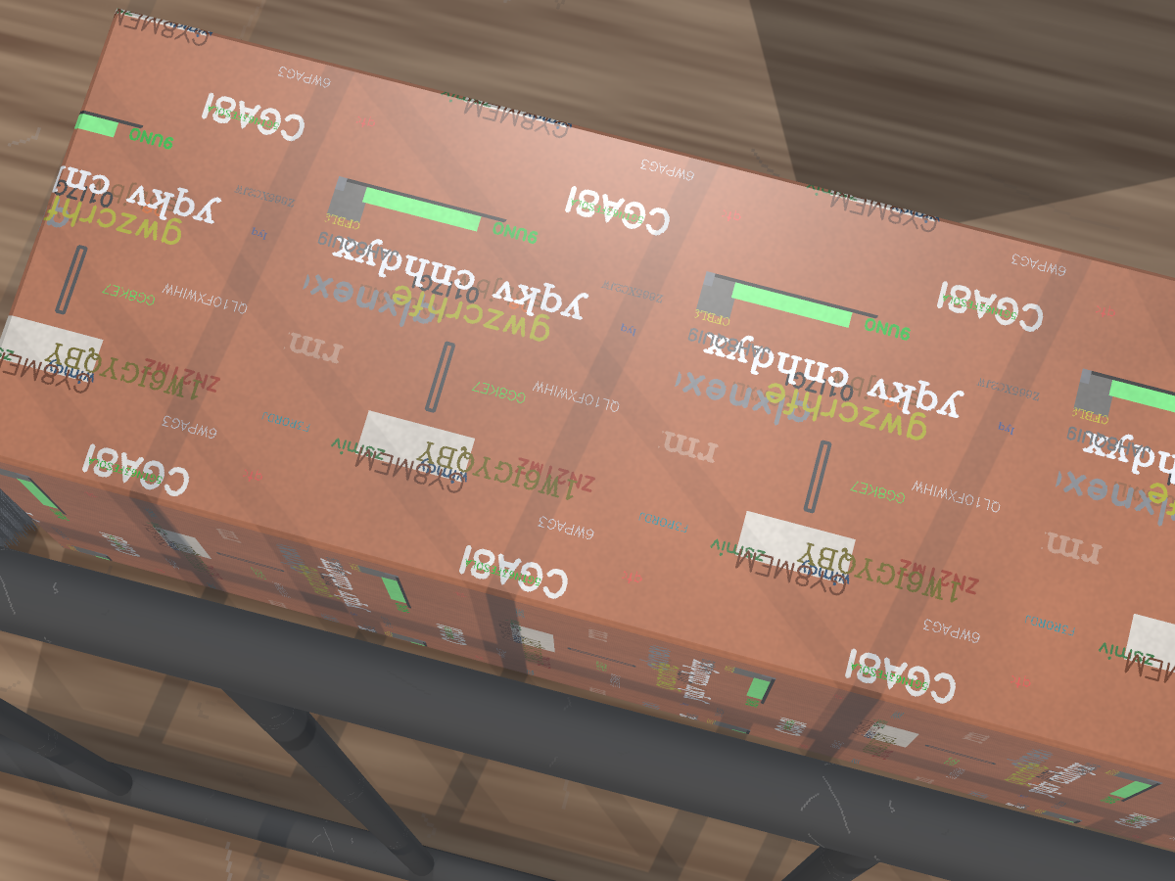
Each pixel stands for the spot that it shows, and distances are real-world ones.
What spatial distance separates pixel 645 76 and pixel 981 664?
5.55 inches

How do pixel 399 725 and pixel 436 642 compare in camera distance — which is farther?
pixel 436 642

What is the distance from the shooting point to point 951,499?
0.33 meters

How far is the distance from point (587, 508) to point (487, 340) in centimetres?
2.8

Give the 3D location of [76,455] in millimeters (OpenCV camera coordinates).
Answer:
(-72, 2, 328)

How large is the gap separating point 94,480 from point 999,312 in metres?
0.13

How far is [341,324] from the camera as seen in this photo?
1.092ft

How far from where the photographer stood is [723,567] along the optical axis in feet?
1.06

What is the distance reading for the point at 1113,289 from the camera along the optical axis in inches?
13.14

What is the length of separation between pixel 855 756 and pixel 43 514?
5.28 inches

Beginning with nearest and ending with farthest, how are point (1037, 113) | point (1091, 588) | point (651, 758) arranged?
point (651, 758), point (1091, 588), point (1037, 113)

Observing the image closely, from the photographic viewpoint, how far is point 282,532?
325 millimetres

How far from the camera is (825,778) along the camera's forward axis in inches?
6.51

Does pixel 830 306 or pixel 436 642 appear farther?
pixel 436 642

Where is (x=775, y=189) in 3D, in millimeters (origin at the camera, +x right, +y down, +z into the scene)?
(27, -36, 338)

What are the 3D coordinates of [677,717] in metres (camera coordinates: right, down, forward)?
(0.015, 0.046, 0.386)

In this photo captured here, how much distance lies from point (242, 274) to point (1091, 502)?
0.408ft

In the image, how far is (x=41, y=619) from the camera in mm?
168

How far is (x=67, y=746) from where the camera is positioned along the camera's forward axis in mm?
330

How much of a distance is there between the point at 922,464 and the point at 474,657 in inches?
3.67

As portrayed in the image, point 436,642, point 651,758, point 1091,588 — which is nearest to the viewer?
point 651,758

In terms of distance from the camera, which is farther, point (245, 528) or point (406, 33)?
point (406, 33)

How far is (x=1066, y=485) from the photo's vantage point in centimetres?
32.7
